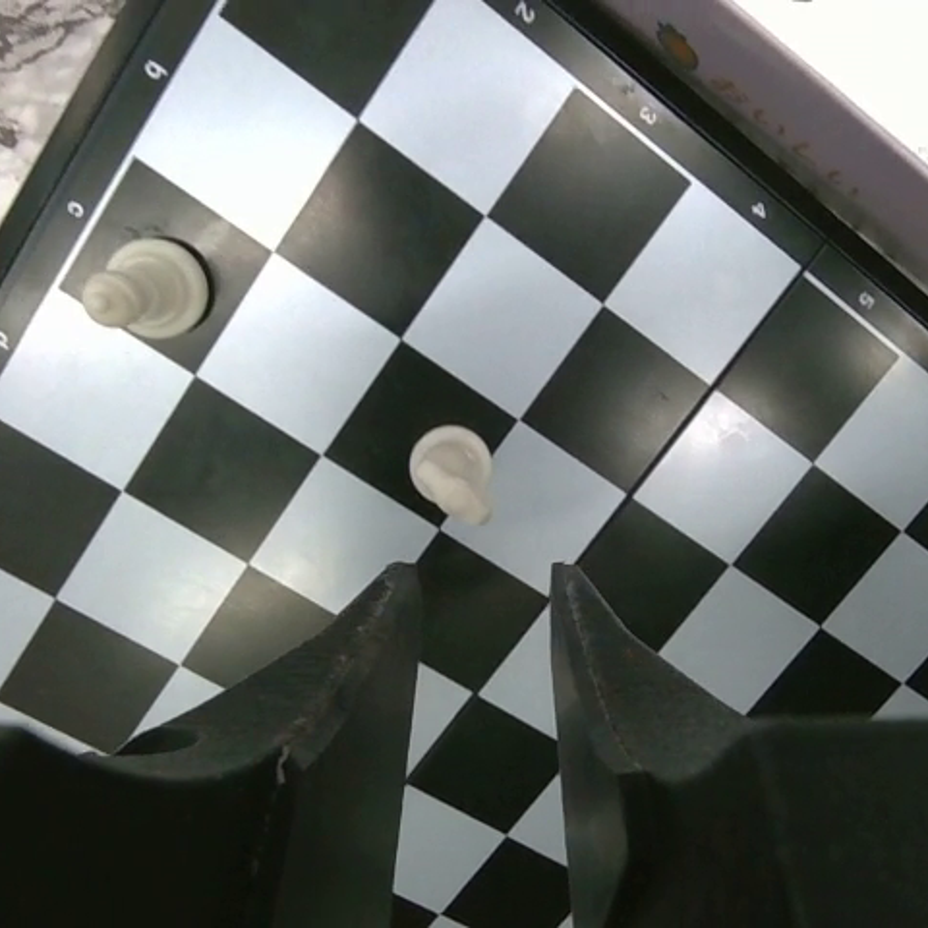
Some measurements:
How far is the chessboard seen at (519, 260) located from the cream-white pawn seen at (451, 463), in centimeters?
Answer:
roughly 4.6 centimetres
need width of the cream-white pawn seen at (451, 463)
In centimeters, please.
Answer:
roughly 1.7 centimetres
